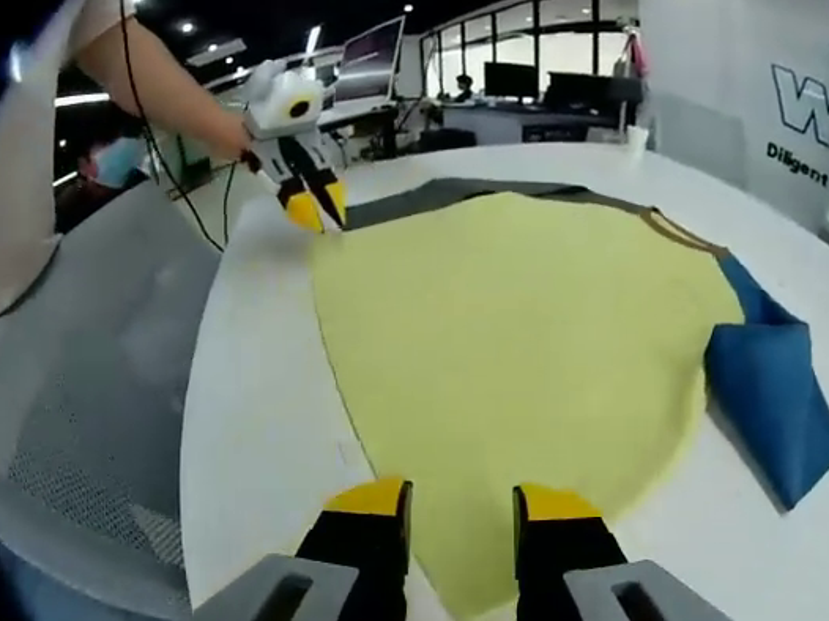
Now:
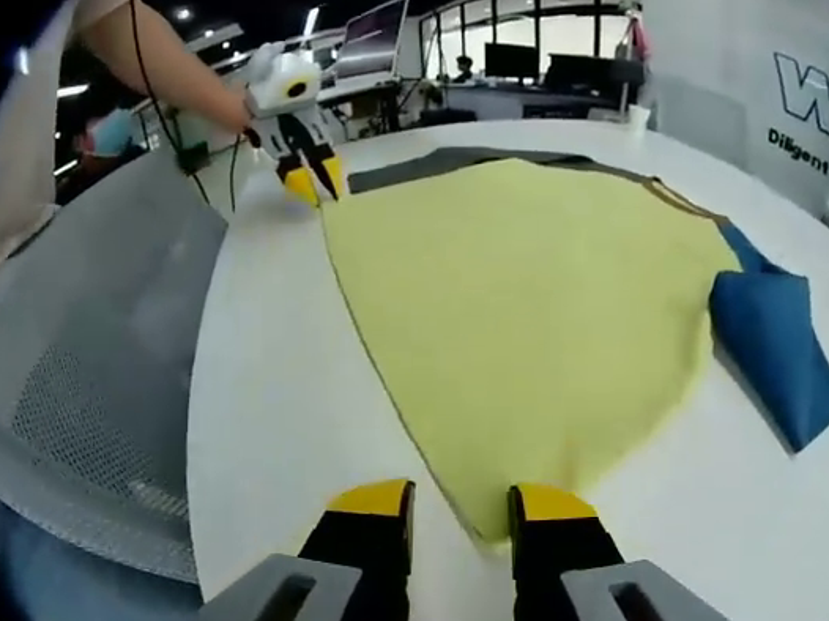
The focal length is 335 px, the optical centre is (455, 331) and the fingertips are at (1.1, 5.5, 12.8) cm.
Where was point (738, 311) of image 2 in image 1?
[735, 365]
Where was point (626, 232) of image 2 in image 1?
[621, 274]
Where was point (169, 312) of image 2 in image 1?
[161, 337]
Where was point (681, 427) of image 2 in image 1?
[669, 494]
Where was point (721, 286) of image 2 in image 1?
[717, 338]
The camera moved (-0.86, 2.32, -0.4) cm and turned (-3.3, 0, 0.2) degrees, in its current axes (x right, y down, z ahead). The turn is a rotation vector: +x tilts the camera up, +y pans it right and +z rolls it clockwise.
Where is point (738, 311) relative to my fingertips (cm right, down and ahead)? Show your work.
Same point in image 1: (735, 365)
Lens distortion: too large to triangulate
Estimated depth: about 14.9 cm
Right of the camera: about 17.1 cm
Down from the camera: about -1.2 cm
From the fingertips = (right, down, depth) - fingertips = (17.1, -1.2, 14.9) - (1.1, 5.5, 12.8) = (16.0, -6.7, 2.1) cm
Would the fingertips close on that exact spot? no
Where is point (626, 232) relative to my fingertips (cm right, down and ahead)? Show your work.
Same point in image 1: (621, 274)
Lens distortion: too large to triangulate
Estimated depth: about 26.5 cm
Right of the camera: about 15.4 cm
Down from the camera: about -9.0 cm
From the fingertips = (right, down, depth) - fingertips = (15.4, -9.0, 26.5) - (1.1, 5.5, 12.8) = (14.3, -14.5, 13.7) cm
Would the fingertips close on that exact spot? no
